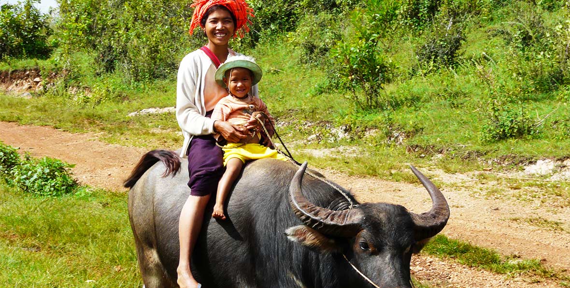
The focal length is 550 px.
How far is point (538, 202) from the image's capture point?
6438 mm

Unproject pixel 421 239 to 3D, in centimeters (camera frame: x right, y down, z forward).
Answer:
(71, 50, 285)

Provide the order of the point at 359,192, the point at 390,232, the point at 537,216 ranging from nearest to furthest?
the point at 390,232, the point at 537,216, the point at 359,192

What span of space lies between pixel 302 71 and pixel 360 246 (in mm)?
11655

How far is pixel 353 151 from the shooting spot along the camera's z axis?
9445 millimetres

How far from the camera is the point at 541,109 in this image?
907 cm

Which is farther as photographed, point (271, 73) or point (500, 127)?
point (271, 73)

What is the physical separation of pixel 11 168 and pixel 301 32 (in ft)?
32.3

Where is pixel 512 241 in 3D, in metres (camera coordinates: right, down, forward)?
(2.29, 0.98, 5.50)

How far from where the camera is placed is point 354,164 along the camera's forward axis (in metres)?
8.50

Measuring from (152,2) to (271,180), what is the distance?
16.5 metres

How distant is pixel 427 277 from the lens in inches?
191

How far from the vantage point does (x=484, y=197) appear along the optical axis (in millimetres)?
6770

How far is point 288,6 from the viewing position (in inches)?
688

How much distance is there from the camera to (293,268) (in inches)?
120

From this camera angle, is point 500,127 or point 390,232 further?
point 500,127

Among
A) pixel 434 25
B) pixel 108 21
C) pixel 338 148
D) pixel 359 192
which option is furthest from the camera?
pixel 108 21

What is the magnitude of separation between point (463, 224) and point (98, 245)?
3827 mm

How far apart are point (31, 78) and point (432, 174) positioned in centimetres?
1499

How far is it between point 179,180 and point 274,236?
944mm

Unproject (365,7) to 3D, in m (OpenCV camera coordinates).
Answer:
(2.17, -3.65, 14.65)

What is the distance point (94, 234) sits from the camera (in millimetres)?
5402

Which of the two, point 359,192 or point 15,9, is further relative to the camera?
point 15,9
